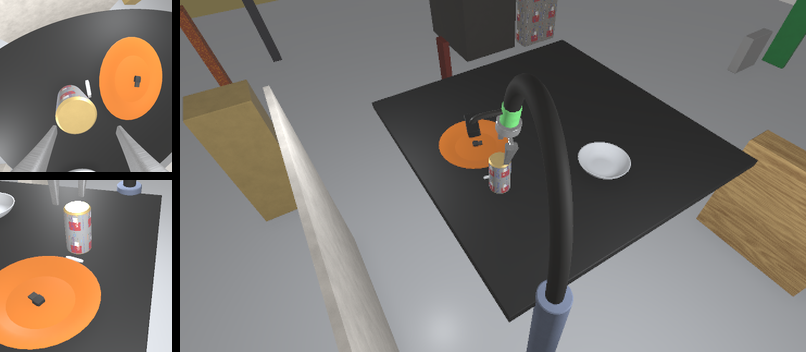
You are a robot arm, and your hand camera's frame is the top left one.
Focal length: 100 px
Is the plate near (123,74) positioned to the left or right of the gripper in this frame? right
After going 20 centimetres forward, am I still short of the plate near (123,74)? no
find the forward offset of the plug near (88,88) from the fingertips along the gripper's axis 5.6 inches
